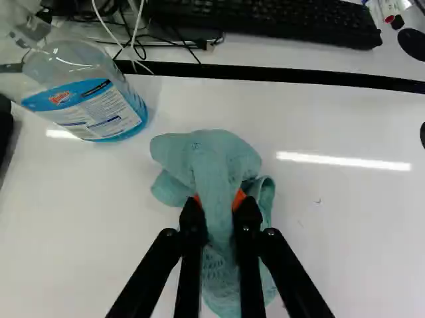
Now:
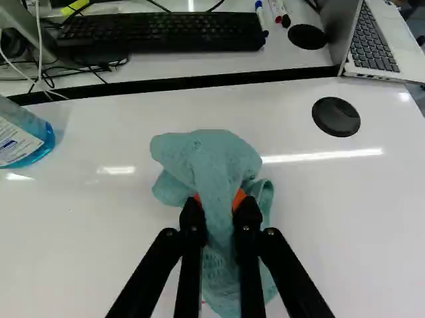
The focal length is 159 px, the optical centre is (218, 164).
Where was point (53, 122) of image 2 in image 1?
[145, 98]
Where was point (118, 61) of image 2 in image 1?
[215, 40]
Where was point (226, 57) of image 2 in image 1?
[332, 52]
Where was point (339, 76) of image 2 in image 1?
out of view
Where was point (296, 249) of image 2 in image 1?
[392, 274]
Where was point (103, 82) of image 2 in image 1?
[197, 61]
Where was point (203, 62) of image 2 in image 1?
[306, 54]
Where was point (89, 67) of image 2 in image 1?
[184, 42]
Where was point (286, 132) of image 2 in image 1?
[393, 150]
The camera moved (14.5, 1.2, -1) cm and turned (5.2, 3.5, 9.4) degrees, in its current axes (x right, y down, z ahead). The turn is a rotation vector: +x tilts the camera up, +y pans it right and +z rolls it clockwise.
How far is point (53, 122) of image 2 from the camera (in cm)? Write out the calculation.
Match in image 1: (145, 98)
Lens distortion: small
With the camera's turn undone = (145, 98) rotated by (-5.2, -3.5, -9.4) degrees = (127, 126)
Shift in x = 127 − 53 = 74 px
Pixels from centre = 127 − 218 = -91 px
Depth = (focal length × move right − pixels from centre × move ahead) ÷ shift = (159 × 14.5 − (-91) × (-1)) ÷ 74 = (2305.5 − 91) ÷ 74 = 2214.5 ÷ 74 = 29.9 cm
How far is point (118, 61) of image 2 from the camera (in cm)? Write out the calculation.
Match in image 1: (215, 40)
Lens distortion: small
With the camera's turn undone = (215, 40) rotated by (-5.2, -3.5, -9.4) degrees = (188, 64)
Shift in x = 188 − 118 = 70 px
Pixels from centre = 188 − 218 = -30 px
Depth = (focal length × move right − pixels from centre × move ahead) ÷ shift = (159 × 14.5 − (-30) × (-1)) ÷ 70 = (2305.5 − 30) ÷ 70 = 2275.5 ÷ 70 = 32.5 cm
